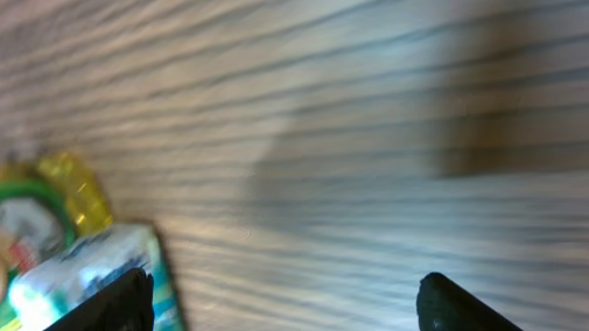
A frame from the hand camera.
**Question:** Check whether the end effector's approach axis comes within 0.046 m of the snack bag at (x=1, y=227).
**Answer:** no

**Question:** The snack bag at (x=1, y=227) is how far from the camera, in m?
**Answer:** 0.139 m

